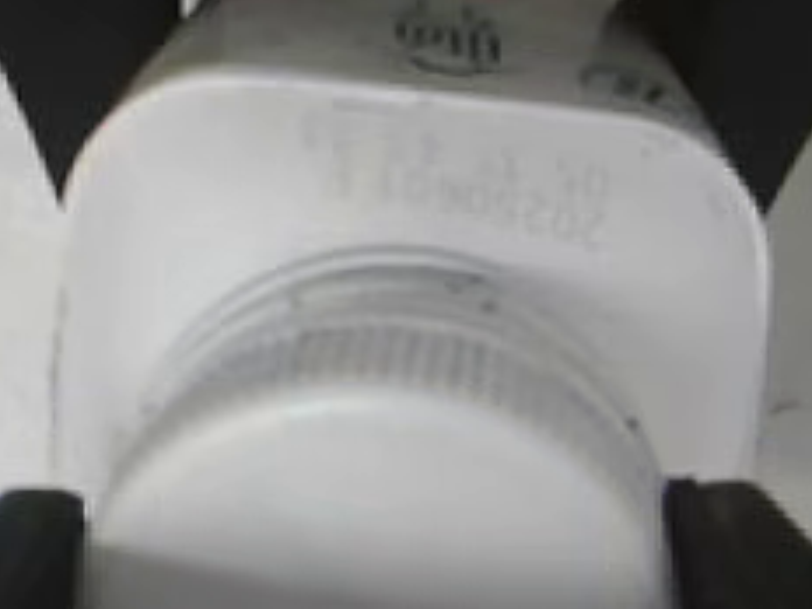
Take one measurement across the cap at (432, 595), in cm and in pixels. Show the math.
Actual span ≈ 3.7 cm
Opposite edges: (85, 595), (670, 595)
Span in pixels = 670 − 85 = 585 px
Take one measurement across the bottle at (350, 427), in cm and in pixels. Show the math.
Actual span ≈ 5.7 cm
Opposite edges: (49, 406), (750, 457)
Span in pixels = √((750 − 49)² + (457 − 406)²) = 703 px
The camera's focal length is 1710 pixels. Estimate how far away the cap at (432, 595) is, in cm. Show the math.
Distance from the camera = focal length × actual span ÷ span in pixels = 1710 × 3.7 ÷ 585 = 10.8 cm
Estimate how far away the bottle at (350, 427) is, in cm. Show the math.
Distance from the camera = focal length × actual span ÷ span in pixels = 1710 × 5.7 ÷ 703 = 13.9 cm
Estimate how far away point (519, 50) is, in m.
0.147
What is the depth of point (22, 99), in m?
0.160
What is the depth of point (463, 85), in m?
0.136
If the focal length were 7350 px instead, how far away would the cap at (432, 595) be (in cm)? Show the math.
Distance from the camera = focal length × actual span ÷ span in pixels = 7350 × 3.7 ÷ 585 = 46.5 cm
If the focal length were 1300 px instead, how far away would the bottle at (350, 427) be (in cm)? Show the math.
Distance from the camera = focal length × actual span ÷ span in pixels = 1300 × 5.7 ÷ 703 = 10.5 cm
